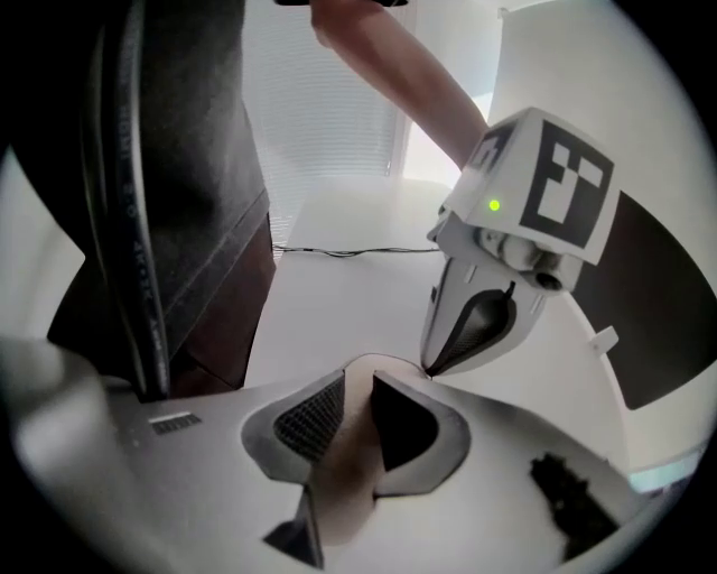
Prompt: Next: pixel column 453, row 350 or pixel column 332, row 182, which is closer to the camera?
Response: Pixel column 453, row 350 is nearer.

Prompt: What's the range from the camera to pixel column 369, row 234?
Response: About 33.4 cm.

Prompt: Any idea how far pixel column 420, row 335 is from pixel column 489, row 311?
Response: Best guess: 8.6 cm.

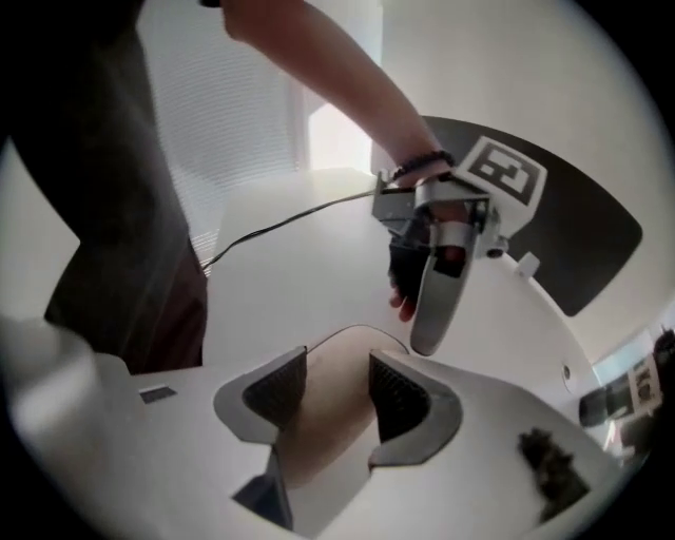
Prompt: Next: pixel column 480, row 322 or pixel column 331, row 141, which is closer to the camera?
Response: Pixel column 480, row 322 is nearer.

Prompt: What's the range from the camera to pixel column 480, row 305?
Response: About 19.5 cm.

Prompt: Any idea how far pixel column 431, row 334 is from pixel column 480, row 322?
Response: Best guess: 15.0 cm.

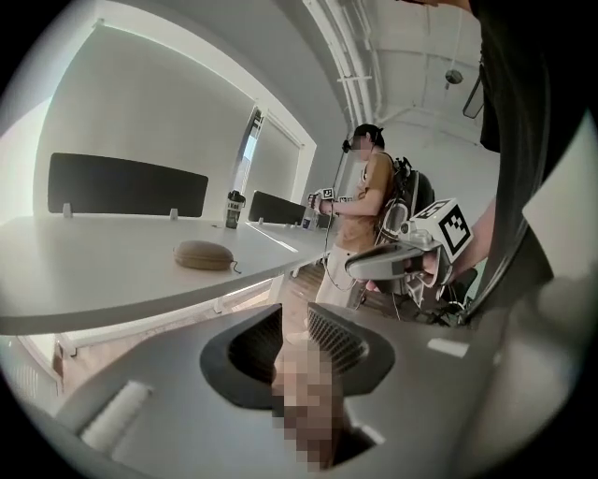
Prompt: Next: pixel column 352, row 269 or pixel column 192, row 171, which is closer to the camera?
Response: Pixel column 352, row 269 is nearer.

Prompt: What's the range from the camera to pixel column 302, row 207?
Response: About 151.7 cm.

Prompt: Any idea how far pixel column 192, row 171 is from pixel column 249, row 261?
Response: Best guess: 70.8 cm.

